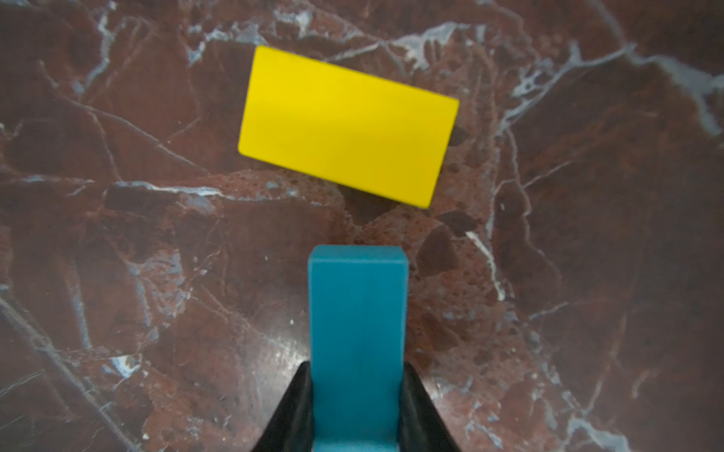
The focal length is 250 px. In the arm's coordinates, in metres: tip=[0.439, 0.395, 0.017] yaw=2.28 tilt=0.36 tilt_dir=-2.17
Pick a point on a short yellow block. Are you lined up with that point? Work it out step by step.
Short yellow block: at (347, 124)
Spot straight below the gripper: (356, 370)
Error right in the picture ≈ -0.003 m
Error up in the picture ≈ 0.079 m
Picture right, in the arm's axes = (cos(yaw), sin(yaw)) = (cos(2.28), sin(2.28)) = (-0.651, 0.759)
Picture up, in the arm's axes = (-sin(yaw), cos(yaw)) = (-0.759, -0.651)
Move = error right × picture right + error up × picture up = -0.003 × (-0.651, 0.759) + 0.079 × (-0.759, -0.651) = (-0.058, -0.054) m
Goal = tip + move = (0.439, 0.395) + (-0.058, -0.054) = (0.381, 0.341) m
Distance to move = √((-0.058)² + (-0.054)²) = 0.079 m
Lined up (within 0.02 m)? 0.079 ≥ 0.02, so no
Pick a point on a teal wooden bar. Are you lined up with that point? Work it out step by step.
Teal wooden bar: at (356, 313)
Spot straight below the gripper: (356, 370)
Error right in the picture ≈ 0.001 m
Error up in the picture ≈ 0.028 m
Picture right, in the arm's axes = (cos(yaw), sin(yaw)) = (cos(2.28), sin(2.28)) = (-0.651, 0.759)
Picture up, in the arm's axes = (-sin(yaw), cos(yaw)) = (-0.759, -0.651)
Move = error right × picture right + error up × picture up = 0.001 × (-0.651, 0.759) + 0.028 × (-0.759, -0.651) = (-0.022, -0.017) m
Goal = tip + move = (0.439, 0.395) + (-0.022, -0.017) = (0.417, 0.378) m
Distance to move = √((-0.022)² + (-0.017)²) = 0.028 m
Lined up (within 0.02 m)? 0.028 ≥ 0.02, so no
